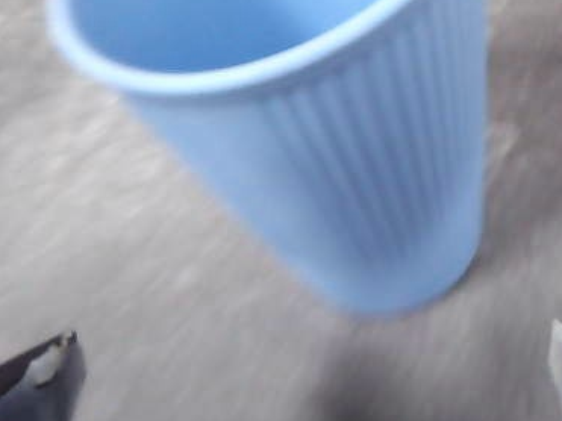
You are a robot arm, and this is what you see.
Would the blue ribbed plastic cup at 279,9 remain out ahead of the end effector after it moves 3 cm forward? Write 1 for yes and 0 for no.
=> 1
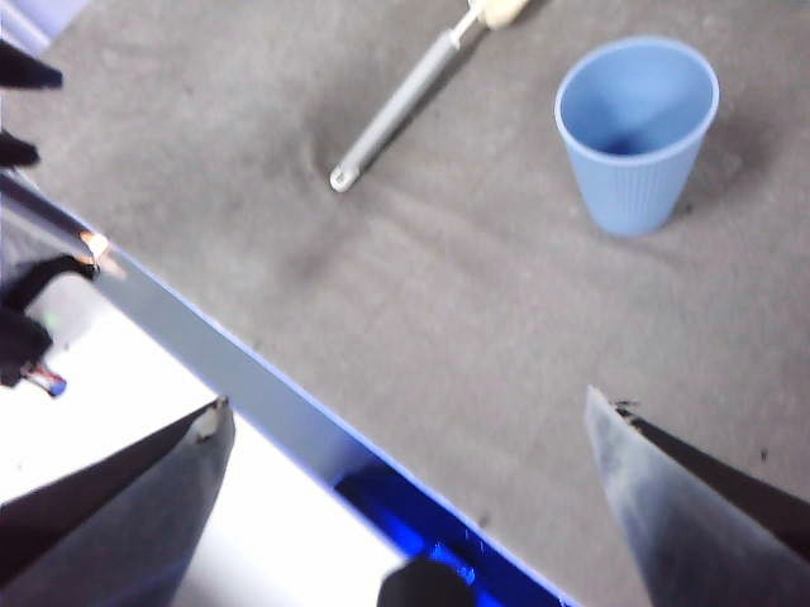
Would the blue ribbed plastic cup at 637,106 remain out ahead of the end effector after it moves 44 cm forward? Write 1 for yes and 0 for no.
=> 0
